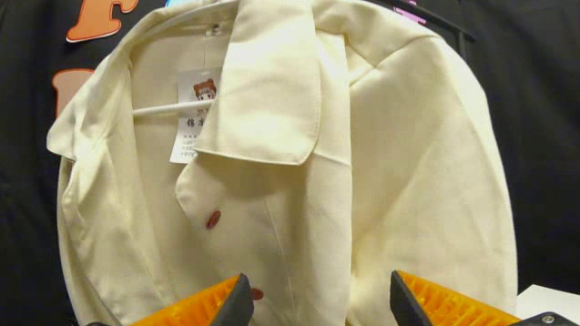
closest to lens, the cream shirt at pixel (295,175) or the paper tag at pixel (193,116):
The cream shirt.
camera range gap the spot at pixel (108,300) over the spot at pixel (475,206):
0.064 m.
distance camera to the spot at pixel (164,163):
0.251 m.
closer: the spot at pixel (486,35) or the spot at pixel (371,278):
The spot at pixel (371,278).
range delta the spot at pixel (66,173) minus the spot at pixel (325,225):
0.029 m.
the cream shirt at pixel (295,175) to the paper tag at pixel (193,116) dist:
0.111 m.
